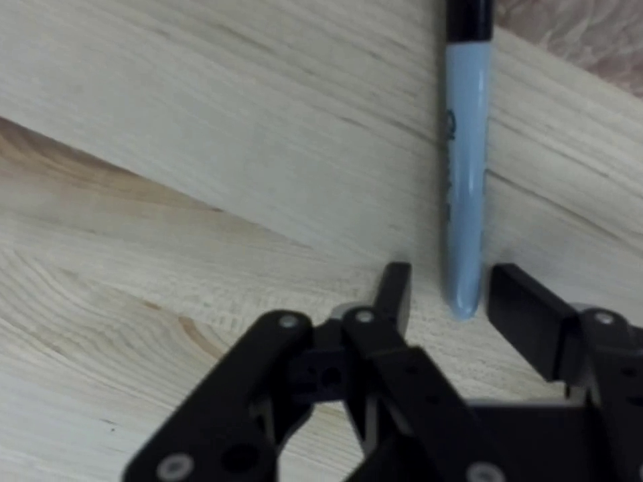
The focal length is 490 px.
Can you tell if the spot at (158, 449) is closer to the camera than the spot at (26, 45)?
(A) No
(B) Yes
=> B
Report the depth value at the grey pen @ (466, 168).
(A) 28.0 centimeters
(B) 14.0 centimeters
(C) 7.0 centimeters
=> B
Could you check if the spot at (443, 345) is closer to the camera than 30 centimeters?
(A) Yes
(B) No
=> A
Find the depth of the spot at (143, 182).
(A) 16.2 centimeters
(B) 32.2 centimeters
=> A
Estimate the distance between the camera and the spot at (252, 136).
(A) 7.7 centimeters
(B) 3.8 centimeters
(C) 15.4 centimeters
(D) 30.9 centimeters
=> C
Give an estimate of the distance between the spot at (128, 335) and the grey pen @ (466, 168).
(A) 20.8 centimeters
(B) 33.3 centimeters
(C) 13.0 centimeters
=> C
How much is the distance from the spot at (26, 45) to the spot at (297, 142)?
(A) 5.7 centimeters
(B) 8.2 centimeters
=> B
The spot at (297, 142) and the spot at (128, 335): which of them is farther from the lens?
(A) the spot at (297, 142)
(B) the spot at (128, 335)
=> B
